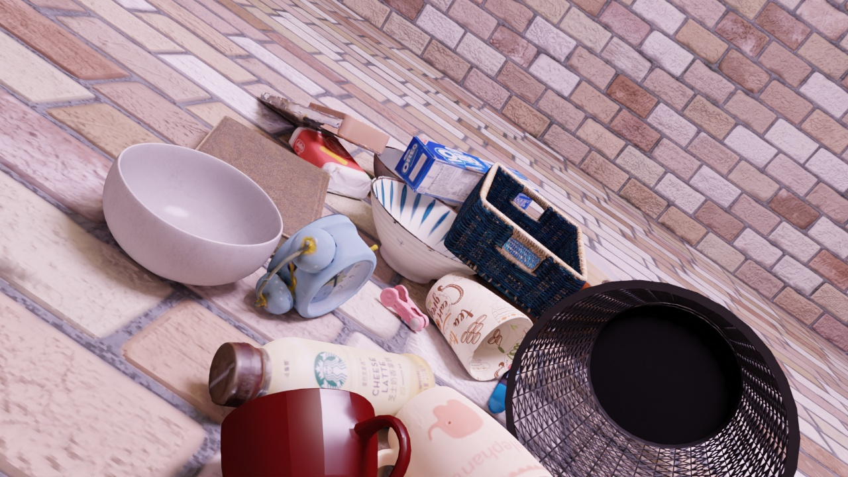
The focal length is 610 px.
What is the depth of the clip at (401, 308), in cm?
62.5
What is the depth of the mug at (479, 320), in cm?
65.1
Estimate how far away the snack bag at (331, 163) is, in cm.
83.1
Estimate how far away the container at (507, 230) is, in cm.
71.0
